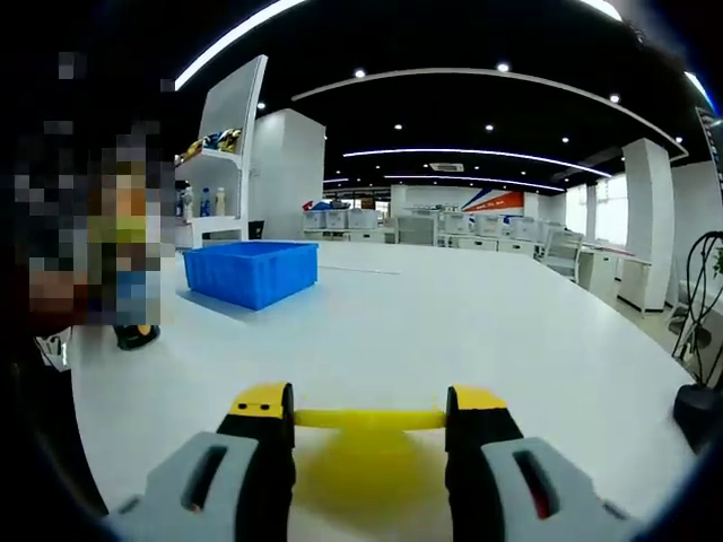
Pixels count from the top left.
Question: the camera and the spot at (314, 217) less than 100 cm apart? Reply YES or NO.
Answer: NO

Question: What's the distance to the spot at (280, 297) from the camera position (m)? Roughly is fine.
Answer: Around 0.34 m

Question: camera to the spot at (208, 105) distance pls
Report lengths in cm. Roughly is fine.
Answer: Around 123 cm

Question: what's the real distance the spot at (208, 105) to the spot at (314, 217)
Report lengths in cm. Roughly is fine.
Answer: Around 190 cm

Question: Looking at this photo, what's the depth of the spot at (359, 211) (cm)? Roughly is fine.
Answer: Around 274 cm

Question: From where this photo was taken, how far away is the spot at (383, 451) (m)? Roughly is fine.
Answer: Around 0.11 m

